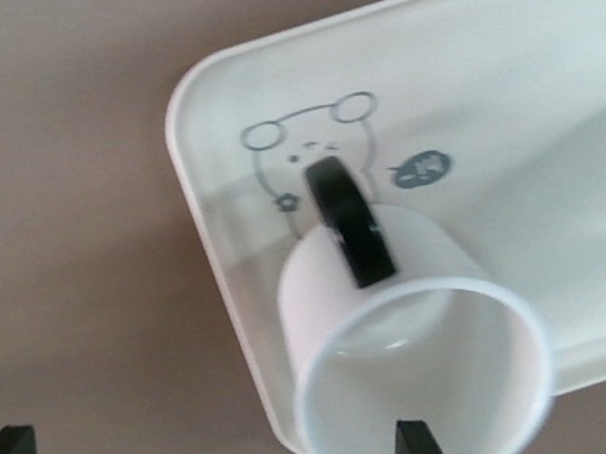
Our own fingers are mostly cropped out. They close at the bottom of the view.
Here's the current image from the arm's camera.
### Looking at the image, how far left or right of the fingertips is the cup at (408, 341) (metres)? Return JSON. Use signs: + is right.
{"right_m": 0.087}

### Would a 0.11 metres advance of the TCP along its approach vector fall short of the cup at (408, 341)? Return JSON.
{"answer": true}

